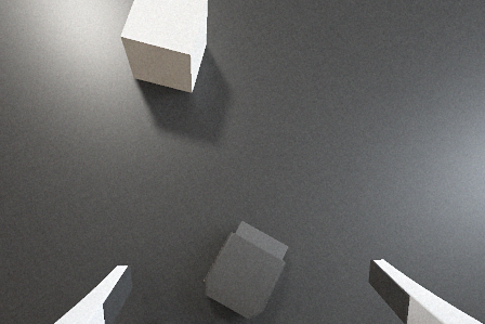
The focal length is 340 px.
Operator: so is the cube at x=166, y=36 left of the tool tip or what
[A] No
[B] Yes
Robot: [B]
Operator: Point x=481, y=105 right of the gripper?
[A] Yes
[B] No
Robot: [A]
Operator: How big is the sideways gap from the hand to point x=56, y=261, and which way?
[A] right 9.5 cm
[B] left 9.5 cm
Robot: [B]
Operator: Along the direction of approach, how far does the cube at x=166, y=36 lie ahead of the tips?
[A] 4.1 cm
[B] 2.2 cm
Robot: [A]
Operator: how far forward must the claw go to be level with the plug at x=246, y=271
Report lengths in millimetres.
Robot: 14 mm
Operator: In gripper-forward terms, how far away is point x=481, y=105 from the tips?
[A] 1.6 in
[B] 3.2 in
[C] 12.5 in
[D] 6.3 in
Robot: [B]
